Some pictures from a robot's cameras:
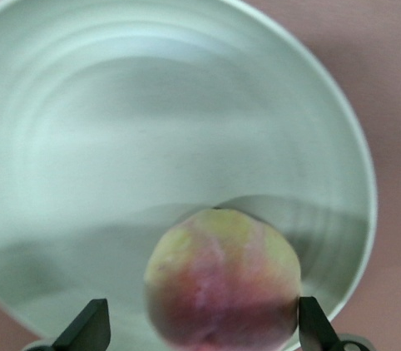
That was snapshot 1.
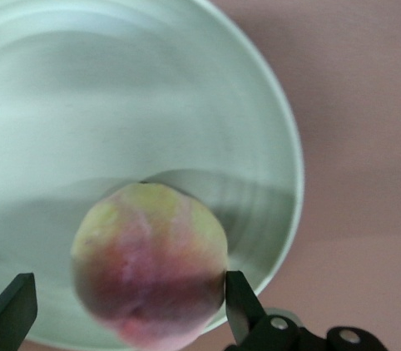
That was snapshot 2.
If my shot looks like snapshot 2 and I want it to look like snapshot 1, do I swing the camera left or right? left
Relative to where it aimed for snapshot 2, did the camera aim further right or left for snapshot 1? left
